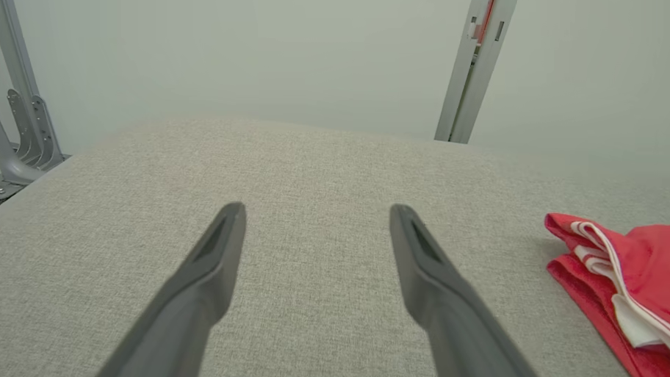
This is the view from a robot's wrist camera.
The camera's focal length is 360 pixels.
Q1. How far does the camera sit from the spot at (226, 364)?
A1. 7.8 in

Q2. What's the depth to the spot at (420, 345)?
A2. 8.8 in

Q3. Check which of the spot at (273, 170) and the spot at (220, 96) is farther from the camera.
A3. The spot at (220, 96)

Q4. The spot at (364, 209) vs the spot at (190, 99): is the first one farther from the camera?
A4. No

